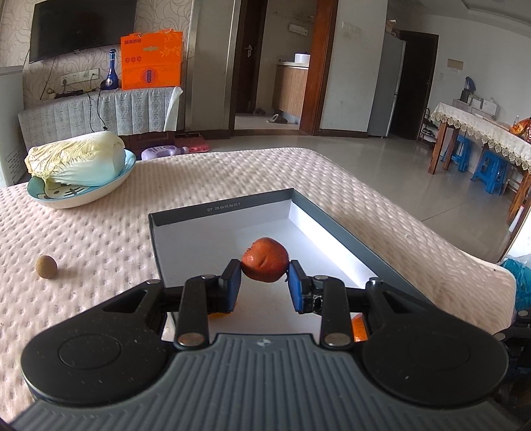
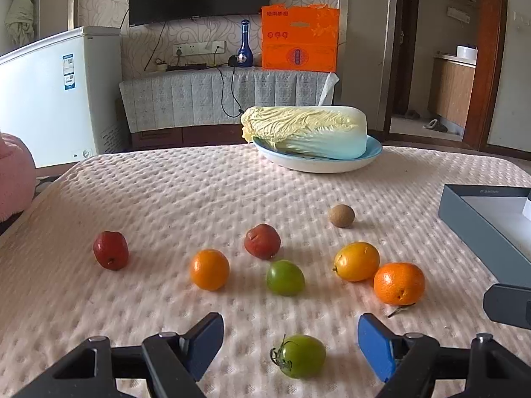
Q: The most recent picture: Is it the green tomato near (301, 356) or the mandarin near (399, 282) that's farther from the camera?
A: the mandarin
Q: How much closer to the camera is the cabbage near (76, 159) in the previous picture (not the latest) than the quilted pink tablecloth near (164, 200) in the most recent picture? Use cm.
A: 8.6cm
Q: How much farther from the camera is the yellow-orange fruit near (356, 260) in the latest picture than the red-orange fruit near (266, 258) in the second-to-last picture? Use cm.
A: 9.9cm
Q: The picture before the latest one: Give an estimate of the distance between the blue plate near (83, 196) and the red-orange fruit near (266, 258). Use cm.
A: about 27.1cm
